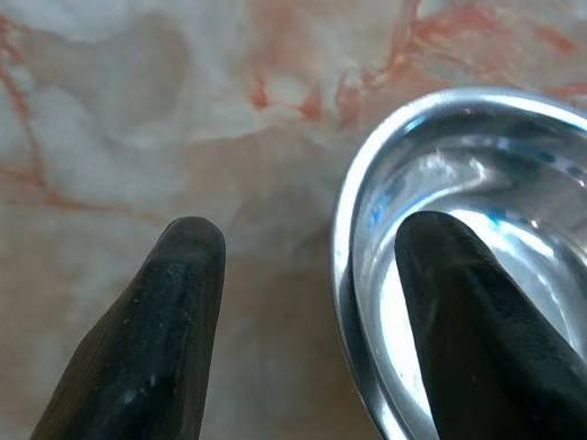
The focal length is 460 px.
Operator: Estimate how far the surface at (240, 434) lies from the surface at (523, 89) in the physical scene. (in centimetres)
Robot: It comes to 21.7 centimetres.
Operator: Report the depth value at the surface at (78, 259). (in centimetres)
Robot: Somewhere near 14.6 centimetres.
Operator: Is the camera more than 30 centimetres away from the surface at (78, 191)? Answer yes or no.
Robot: No
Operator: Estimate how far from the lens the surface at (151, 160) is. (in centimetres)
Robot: About 16.9 centimetres.
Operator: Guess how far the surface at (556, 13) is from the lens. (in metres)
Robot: Approximately 0.280 metres.
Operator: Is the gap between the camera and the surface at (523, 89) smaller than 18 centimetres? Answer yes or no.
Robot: No
